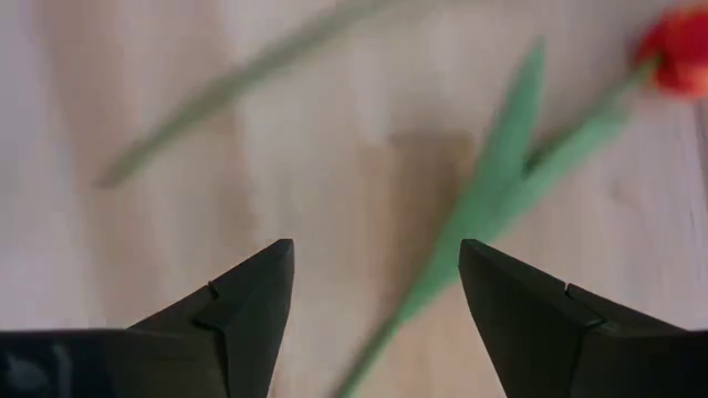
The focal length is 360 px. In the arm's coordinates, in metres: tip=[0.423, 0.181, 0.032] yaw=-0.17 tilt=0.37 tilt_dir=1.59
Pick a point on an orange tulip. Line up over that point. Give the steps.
Orange tulip: pixel (675, 42)
Going straight down, the gripper lands at: (384, 241)
Offset right in the picture: about 0.105 m
Offset up in the picture: about 0.075 m
Picture right, in the arm's axes = (cos(yaw), sin(yaw)) = (cos(-0.17), sin(-0.17)) = (0.986, -0.169)
Picture up, in the arm's axes = (-sin(yaw), cos(yaw)) = (0.169, 0.986)
Move = offset right * picture right + offset up * picture up = 0.105 * (0.986, -0.169) + 0.075 * (0.169, 0.986) = (0.116, 0.056) m
Target = tip + move = (0.423, 0.181) + (0.116, 0.056) = (0.539, 0.237) m
Distance to move = sqrt(0.116^2 + 0.056^2) = 0.129 m
Already lined up (within 0.02 m)? 0.129 >= 0.02, so no
